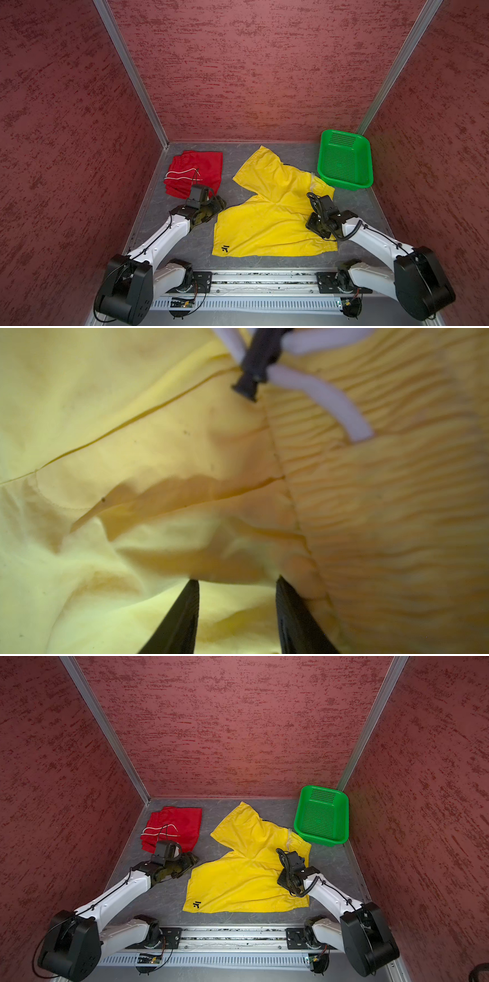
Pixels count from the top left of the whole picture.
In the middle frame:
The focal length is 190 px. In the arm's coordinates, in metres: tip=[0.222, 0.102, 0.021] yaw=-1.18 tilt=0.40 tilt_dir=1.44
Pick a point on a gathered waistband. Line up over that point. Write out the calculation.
Gathered waistband: pixel (393, 506)
Going straight down, the gripper lands at: (234, 587)
Offset right in the image ≈ 0.059 m
Offset up in the image ≈ 0.047 m
Image right, in the arm's axes = (cos(yaw), sin(yaw)) = (cos(-1.18), sin(-1.18)) = (0.381, -0.925)
Image up, in the arm's axes = (-sin(yaw), cos(yaw)) = (0.925, 0.381)
Move = offset right * image right + offset up * image up = 0.059 * (0.381, -0.925) + 0.047 * (0.925, 0.381) = (0.066, -0.037) m
New position = tip + move = (0.222, 0.102) + (0.066, -0.037) = (0.288, 0.065) m
Distance to move = sqrt(0.066^2 + (-0.037)^2) = 0.076 m
Lined up before moving (within 0.02 m)? 0.076 >= 0.02, so no
